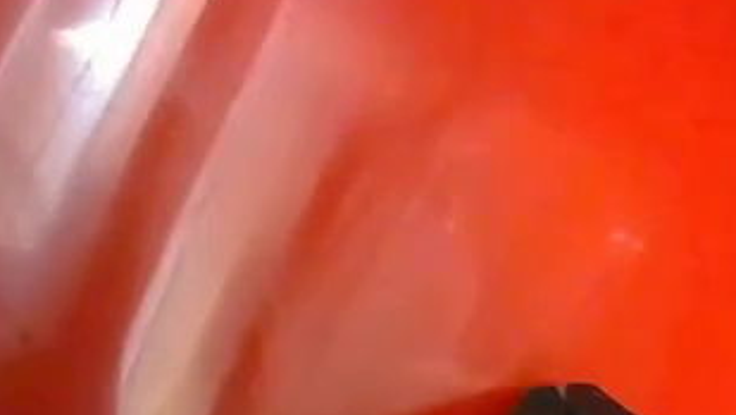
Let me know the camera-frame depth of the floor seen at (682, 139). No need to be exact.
12 centimetres
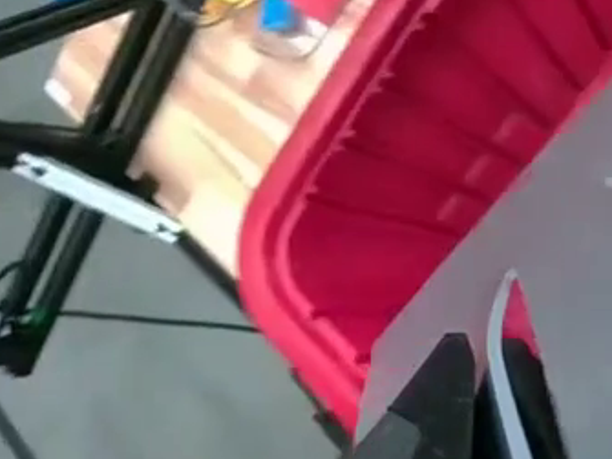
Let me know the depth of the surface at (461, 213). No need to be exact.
38 centimetres
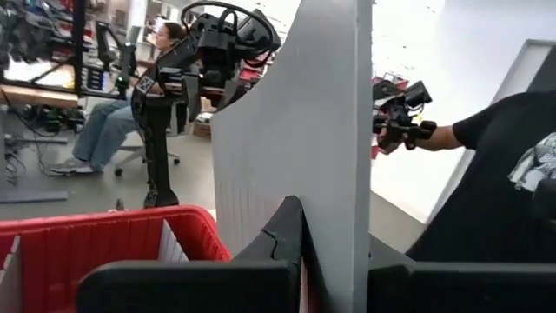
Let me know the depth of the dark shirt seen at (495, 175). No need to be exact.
75 centimetres
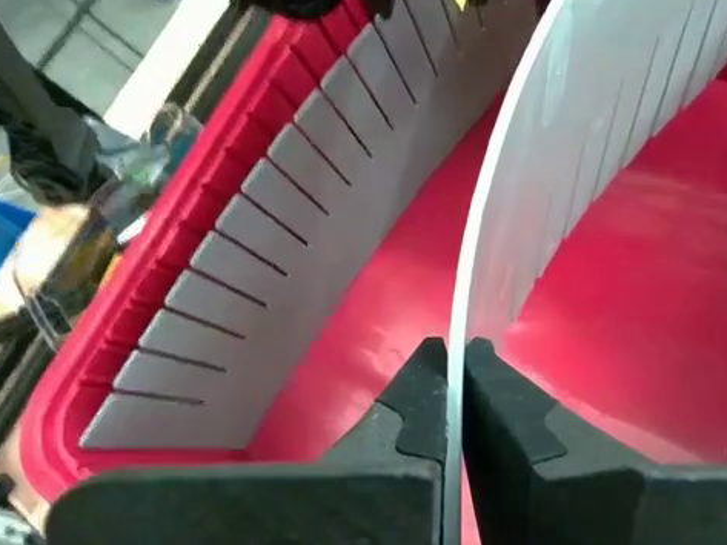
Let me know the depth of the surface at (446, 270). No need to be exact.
46 centimetres
